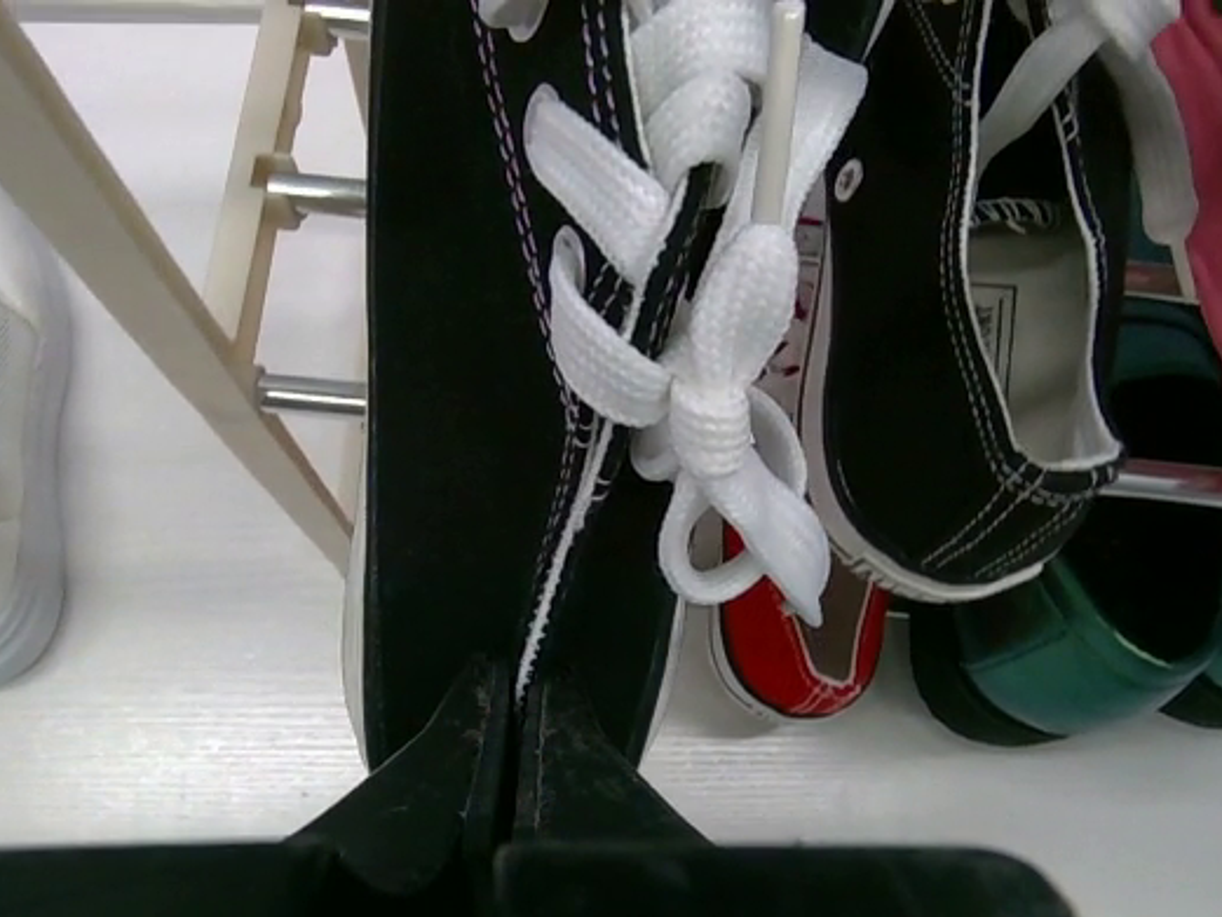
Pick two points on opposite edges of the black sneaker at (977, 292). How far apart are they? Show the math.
Real size ≈ 6.0 cm
Opposite edges: (823, 275), (1117, 308)
Apparent size = √((1117 − 823)² + (308 − 275)²) = 296 px
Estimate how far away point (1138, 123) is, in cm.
19.4
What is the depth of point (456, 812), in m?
0.08
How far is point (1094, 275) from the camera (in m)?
0.16
